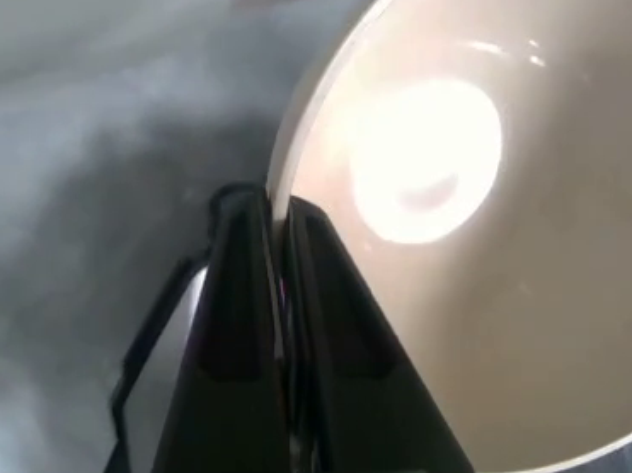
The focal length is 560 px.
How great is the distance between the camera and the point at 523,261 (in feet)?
0.652

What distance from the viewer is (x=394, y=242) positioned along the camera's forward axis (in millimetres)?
191

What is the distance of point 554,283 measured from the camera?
194 millimetres

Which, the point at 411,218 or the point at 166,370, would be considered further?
the point at 166,370

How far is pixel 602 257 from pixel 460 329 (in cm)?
5.0

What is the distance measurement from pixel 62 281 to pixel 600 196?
1.990ft

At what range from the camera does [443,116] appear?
18.6 centimetres

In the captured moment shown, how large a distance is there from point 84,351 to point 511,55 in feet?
2.064

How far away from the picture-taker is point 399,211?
0.190 meters

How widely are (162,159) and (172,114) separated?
5.5 cm

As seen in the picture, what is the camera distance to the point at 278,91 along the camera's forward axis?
27.96 inches

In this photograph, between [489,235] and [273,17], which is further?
[273,17]

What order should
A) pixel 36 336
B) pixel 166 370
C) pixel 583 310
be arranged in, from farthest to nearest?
pixel 36 336
pixel 166 370
pixel 583 310

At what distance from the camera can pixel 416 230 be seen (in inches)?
7.65

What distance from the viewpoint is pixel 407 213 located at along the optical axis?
0.629ft

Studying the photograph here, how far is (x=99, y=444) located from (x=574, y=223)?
2.194 feet

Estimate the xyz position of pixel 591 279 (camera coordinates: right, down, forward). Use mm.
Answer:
(87, 14, 191)

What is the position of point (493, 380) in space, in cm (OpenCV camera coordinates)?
(5.3, 4.4, 18.0)

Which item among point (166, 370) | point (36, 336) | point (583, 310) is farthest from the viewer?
point (36, 336)

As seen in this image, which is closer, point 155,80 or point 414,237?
point 414,237

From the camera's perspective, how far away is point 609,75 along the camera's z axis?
0.601 feet

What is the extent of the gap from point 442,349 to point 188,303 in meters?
0.321

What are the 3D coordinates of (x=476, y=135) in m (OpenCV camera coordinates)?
(0.052, -0.033, 0.193)
